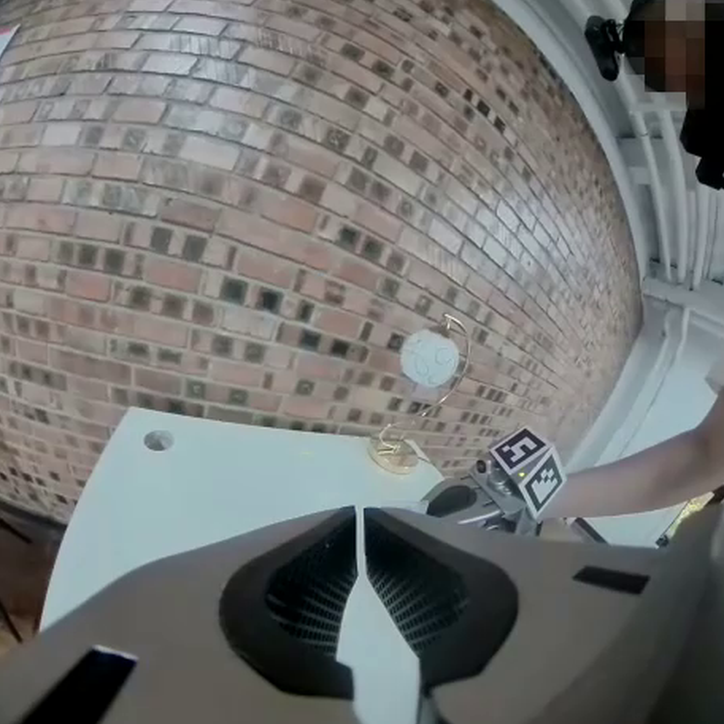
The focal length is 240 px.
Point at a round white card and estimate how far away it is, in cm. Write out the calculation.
Location: (431, 358)
Edges: (417, 382), (440, 335)
Size in the image = √((440 - 417)² + (382 - 335)²) = 52 px
Real size ≈ 11.6 cm
Depth = focal length × real size / size in the image = 240 × 11.6 / 52 = 53.5 cm
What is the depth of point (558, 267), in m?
0.738
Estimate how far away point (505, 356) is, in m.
0.837
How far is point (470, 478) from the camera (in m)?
0.291
